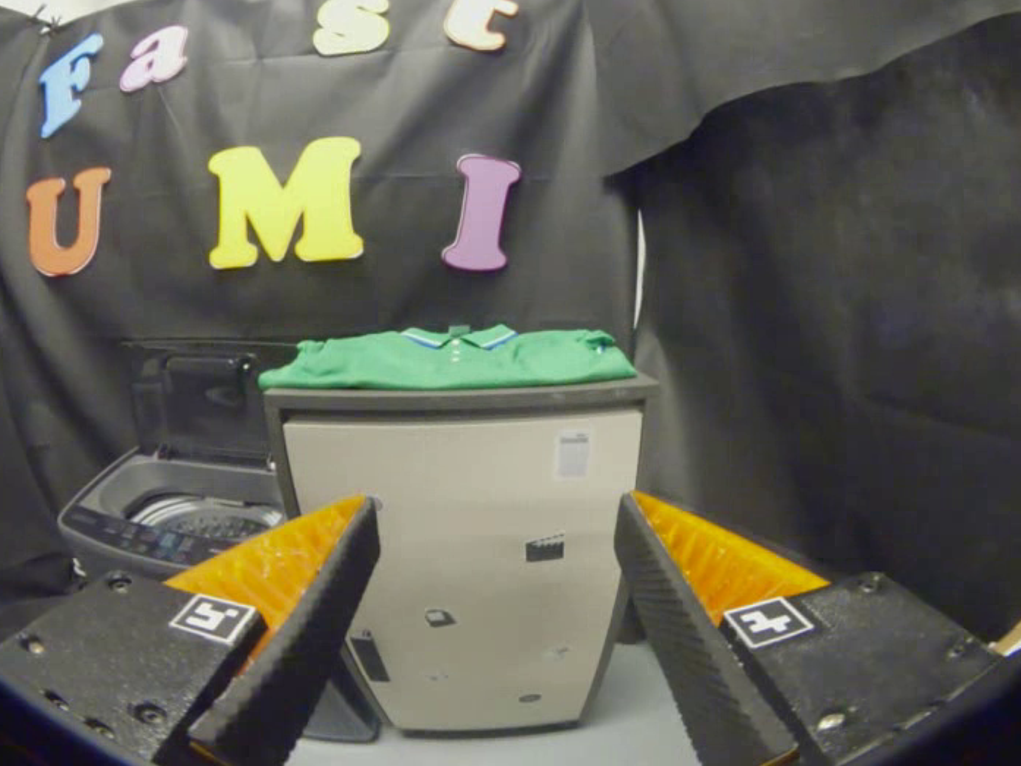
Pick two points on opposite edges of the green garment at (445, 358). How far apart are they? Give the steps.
Actual size: about 36.7 cm
Edge pixels: (288, 363), (622, 353)
Size in pixels = sqrt((622 - 288)^2 + (363 - 353)^2) = 334 px
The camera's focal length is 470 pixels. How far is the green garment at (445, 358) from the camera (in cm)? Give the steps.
Depth = focal length * actual size / size in pixels = 470 * 36.7 / 334 = 51.6 cm
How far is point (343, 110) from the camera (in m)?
0.937
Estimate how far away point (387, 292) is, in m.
1.031
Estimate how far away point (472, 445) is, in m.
0.445
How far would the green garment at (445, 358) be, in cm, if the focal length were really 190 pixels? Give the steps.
Depth = focal length * actual size / size in pixels = 190 * 36.7 / 334 = 20.9 cm
